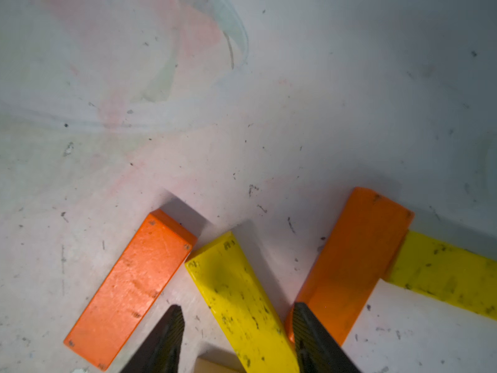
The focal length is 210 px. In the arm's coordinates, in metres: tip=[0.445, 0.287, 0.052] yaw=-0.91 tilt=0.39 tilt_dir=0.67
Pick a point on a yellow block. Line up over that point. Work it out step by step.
Yellow block: pixel (237, 284)
Where the gripper would land: (233, 288)
Gap right in the image ~ 0.003 m
Gap up in the image ~ 0.002 m
Image right, in the arm's axes = (cos(yaw), sin(yaw)) = (cos(-0.91), sin(-0.91)) = (0.614, -0.790)
Image up, in the arm's axes = (-sin(yaw), cos(yaw)) = (0.790, 0.614)
Move = gap right * image right + gap up * image up = 0.003 * (0.614, -0.790) + 0.002 * (0.790, 0.614) = (0.003, -0.001) m
Target = tip + move = (0.445, 0.287) + (0.003, -0.001) = (0.448, 0.286) m
Distance to move = sqrt(0.003**2 + (-0.001)**2) = 0.003 m
Lined up already (within 0.02 m)? 0.003 < 0.02, so yes
